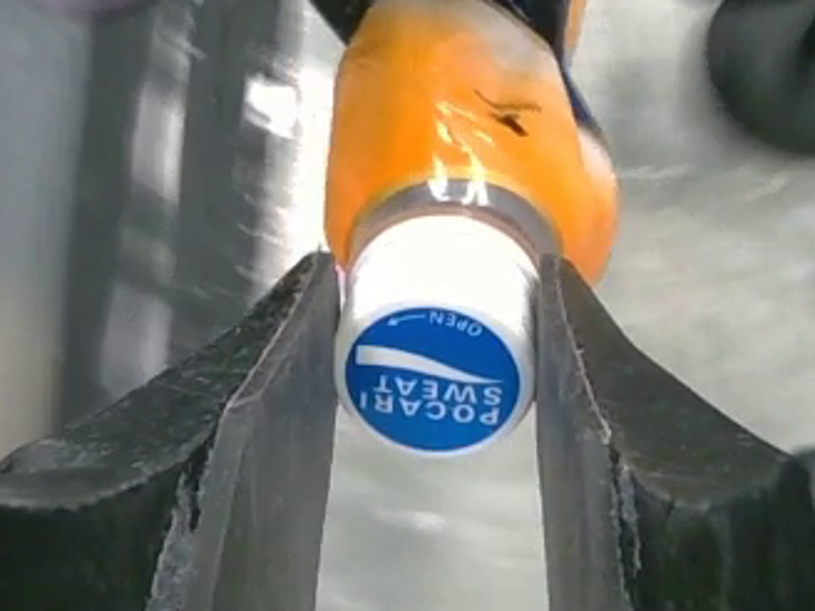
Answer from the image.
The distance separating the orange bottle @ [470, 167] from the fingertips is 0.019 m.
I need to move sideways to line up with the cap, and the move is 0.001 m to the right.
The separation between the fingertips and the blue label @ [433, 378] measures 0.018 m.
The camera sees the cap at a depth of 0.132 m.
